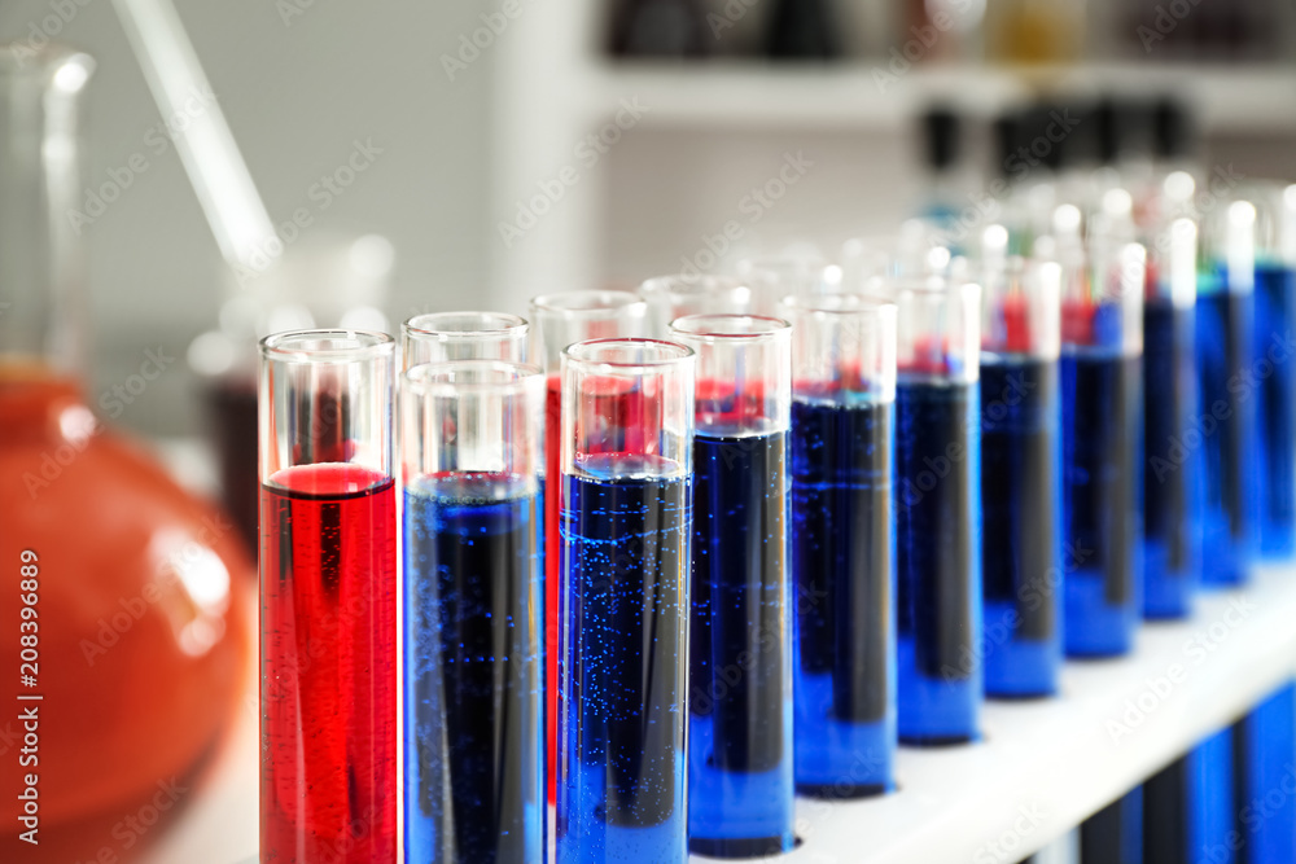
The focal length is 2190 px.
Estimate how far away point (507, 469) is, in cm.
25.9
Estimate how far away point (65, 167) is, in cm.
29.8
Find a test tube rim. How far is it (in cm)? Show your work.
Pixel: (450, 389)
Edges: (401, 380), (543, 376)
Span in the image = √((543 - 401)² + (380 - 376)²) = 142 px
Physical span ≈ 1.7 cm
Depth = focal length · physical span / span in the image = 2190 · 1.7 / 142 = 26.2 cm
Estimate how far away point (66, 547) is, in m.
0.285
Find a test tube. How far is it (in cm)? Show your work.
Pixel: (740, 587)
Edges: (740, 315), (740, 855)
Span in the image = 855 - 315 = 540 px
Physical span ≈ 7.0 cm
Depth = focal length · physical span / span in the image = 2190 · 7.0 / 540 = 28.4 cm
